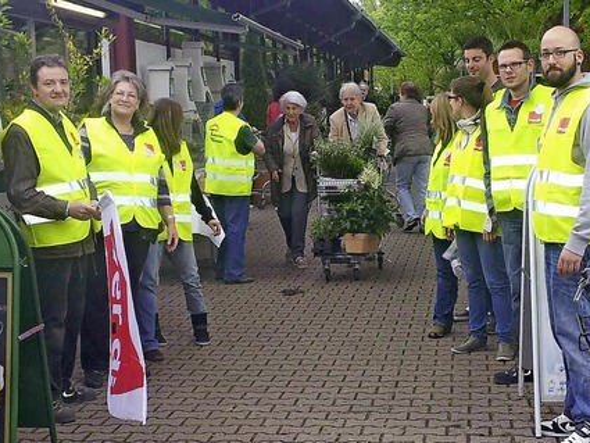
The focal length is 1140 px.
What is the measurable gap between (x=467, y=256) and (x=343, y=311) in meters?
2.24

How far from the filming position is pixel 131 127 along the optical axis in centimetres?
706

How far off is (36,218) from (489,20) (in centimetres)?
1998

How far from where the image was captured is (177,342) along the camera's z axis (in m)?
8.45

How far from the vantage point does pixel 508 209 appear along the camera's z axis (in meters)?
6.59

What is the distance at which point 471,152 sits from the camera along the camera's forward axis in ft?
23.6

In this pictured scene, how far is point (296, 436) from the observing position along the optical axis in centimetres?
587

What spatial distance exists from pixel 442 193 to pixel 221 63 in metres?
10.4

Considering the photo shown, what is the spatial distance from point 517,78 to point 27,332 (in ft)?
10.1

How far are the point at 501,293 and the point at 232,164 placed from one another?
406 centimetres

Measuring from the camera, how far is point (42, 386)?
535cm

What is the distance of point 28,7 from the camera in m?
9.99

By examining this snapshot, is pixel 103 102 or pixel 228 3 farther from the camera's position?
pixel 228 3

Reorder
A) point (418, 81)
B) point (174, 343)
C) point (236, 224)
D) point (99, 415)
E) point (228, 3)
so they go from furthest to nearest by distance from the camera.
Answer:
point (418, 81) > point (228, 3) > point (236, 224) > point (174, 343) > point (99, 415)

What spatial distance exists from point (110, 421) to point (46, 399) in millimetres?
1006

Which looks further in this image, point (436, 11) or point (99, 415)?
point (436, 11)

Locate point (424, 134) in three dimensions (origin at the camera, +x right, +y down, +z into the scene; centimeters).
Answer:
(167, -113, 1465)

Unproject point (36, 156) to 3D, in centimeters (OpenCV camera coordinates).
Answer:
(-138, -35, 611)

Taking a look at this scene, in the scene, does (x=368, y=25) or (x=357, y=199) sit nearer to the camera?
(x=357, y=199)

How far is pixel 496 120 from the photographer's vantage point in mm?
6686

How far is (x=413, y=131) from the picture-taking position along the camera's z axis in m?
14.5

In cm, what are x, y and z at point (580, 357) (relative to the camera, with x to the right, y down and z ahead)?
(134, 64, 528)

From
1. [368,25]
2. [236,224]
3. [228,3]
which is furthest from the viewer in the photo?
[368,25]
